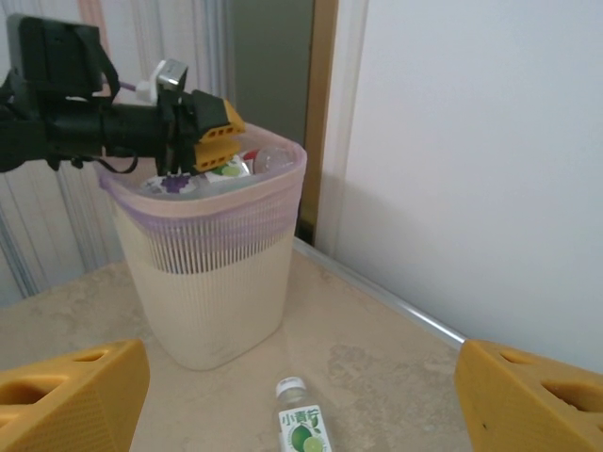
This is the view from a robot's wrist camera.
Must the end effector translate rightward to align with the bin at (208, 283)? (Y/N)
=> N.
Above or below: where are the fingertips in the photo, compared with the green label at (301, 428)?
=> Above.
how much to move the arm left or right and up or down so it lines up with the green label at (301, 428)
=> 0.000 metres left; 0.350 metres down.
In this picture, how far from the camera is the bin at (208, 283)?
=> 0.472 metres.
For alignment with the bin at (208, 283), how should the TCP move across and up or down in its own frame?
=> 0.120 metres left; 0.208 metres down.
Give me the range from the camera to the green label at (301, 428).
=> 0.446 metres.
